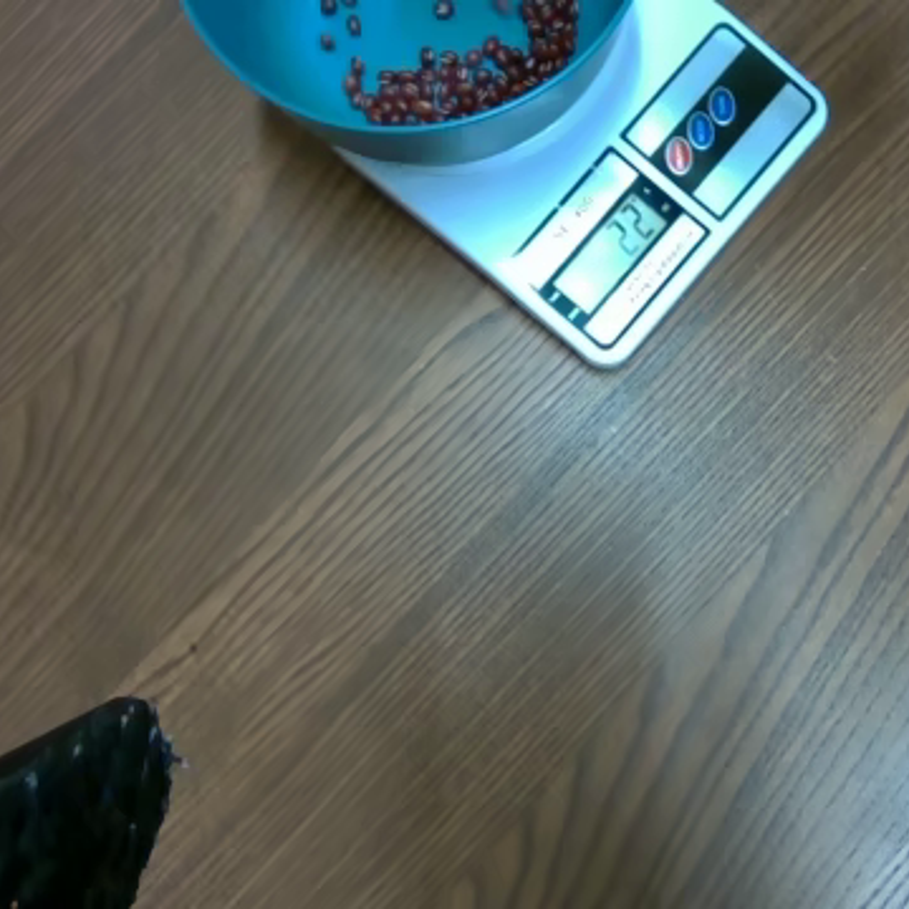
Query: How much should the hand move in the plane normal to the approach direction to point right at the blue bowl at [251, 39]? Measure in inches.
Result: Left 4.5 inches / up 3.1 inches.
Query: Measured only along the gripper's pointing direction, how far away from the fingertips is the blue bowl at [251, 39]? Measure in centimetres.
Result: 26.4 centimetres.
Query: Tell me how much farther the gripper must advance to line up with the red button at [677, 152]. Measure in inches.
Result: 11.6 inches.
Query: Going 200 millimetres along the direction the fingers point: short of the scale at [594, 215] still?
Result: Yes.
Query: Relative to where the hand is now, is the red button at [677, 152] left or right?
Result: Right.
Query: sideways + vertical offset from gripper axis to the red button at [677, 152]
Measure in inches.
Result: Right 1.8 inches / up 1.4 inches.
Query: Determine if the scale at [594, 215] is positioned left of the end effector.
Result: No.
